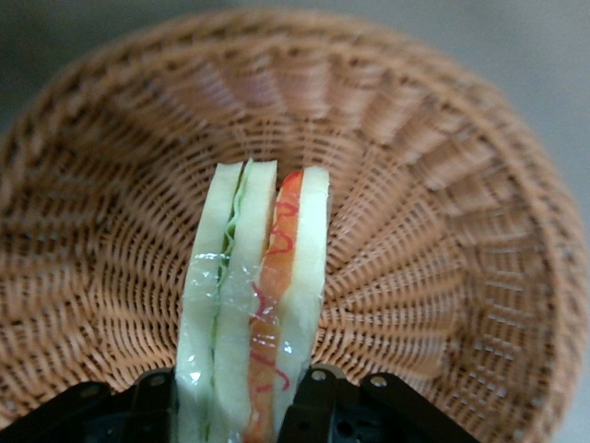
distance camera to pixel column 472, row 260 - 19.6cm
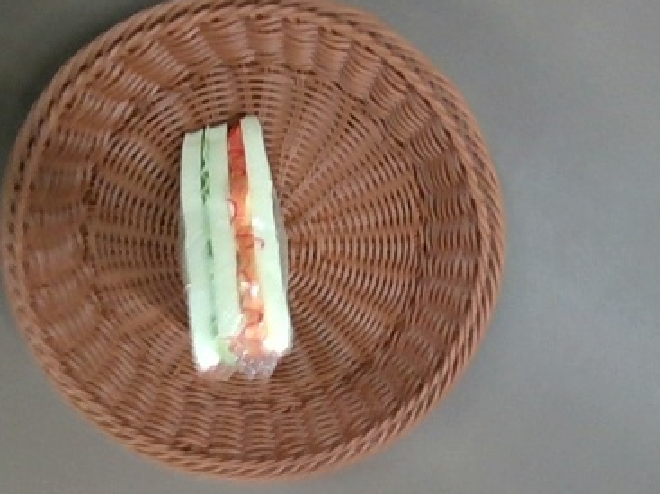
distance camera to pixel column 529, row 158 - 47.0cm
